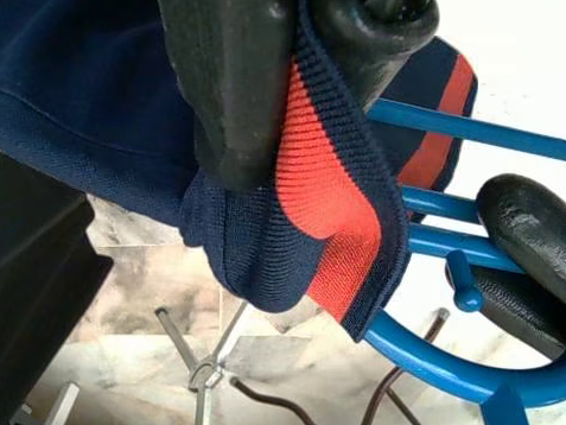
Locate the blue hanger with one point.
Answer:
(485,381)

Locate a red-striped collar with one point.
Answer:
(335,208)

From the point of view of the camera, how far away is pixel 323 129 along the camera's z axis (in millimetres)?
61

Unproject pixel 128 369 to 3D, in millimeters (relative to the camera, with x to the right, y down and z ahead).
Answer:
(-407, 414, 1225)

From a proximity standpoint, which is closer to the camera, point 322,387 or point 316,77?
point 316,77

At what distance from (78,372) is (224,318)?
1.506 ft

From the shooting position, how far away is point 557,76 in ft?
2.805

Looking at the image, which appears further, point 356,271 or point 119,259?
point 119,259

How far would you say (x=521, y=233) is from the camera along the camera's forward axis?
0.395 feet

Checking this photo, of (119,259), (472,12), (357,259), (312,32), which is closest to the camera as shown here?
(312,32)

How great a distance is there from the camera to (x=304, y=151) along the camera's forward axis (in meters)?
0.064

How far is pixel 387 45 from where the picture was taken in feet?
0.193

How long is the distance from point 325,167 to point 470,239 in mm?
79

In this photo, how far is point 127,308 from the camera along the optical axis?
111.0 cm

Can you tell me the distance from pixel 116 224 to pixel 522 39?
83.9 cm

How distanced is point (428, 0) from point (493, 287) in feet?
0.331

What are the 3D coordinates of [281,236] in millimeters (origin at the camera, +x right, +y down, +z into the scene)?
(0, 4, 88)

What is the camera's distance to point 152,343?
3.845 feet

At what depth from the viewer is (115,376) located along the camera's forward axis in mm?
1244
